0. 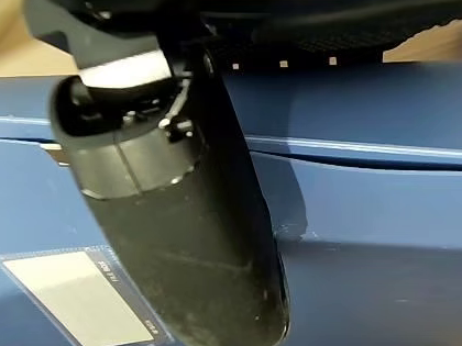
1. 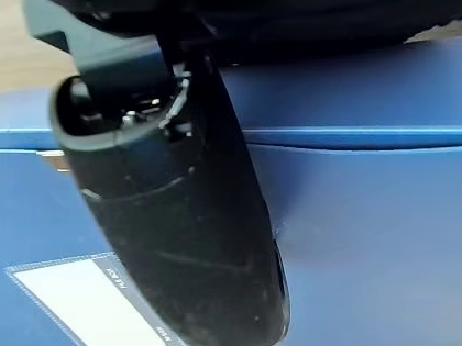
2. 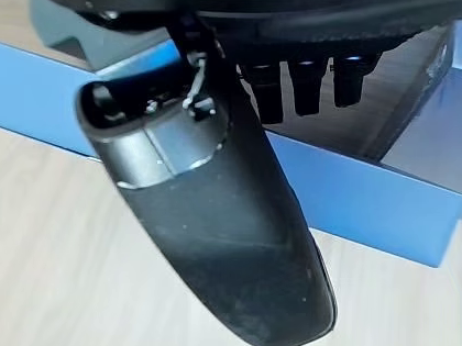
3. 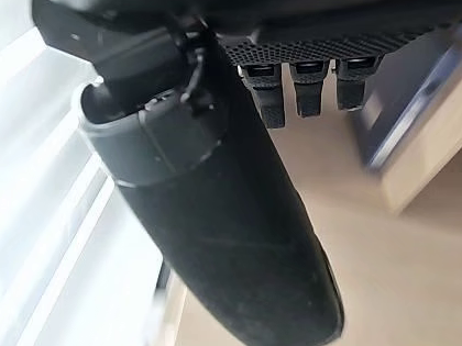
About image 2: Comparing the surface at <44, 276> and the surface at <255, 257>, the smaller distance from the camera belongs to the surface at <255, 257>.
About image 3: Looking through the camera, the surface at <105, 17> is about 5.7 cm away.
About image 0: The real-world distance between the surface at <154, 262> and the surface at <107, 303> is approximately 9.3 cm.
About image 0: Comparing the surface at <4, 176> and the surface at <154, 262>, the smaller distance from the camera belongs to the surface at <154, 262>.
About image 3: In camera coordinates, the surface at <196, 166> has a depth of 6.5 cm.
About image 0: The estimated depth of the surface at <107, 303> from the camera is 14.8 cm.
